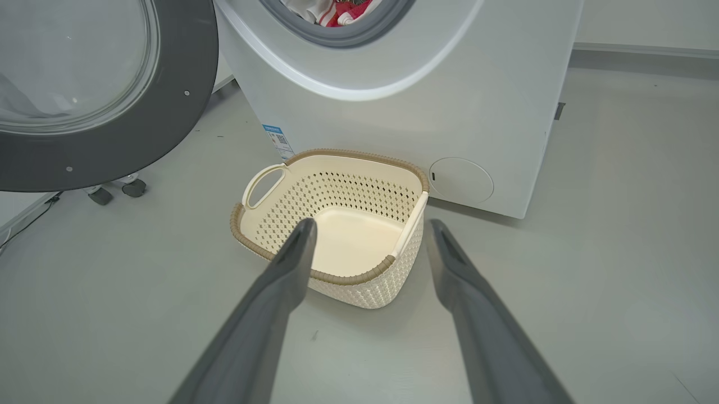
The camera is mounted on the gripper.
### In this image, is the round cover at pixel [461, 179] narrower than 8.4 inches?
Yes

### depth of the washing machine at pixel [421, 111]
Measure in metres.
I'd say 0.380 metres.

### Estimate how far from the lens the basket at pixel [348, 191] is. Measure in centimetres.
53.2 centimetres or so.

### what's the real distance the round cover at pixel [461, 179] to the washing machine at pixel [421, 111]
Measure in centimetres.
Best guess: 12.8 centimetres.

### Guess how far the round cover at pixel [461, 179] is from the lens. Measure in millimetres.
434 millimetres, roughly.

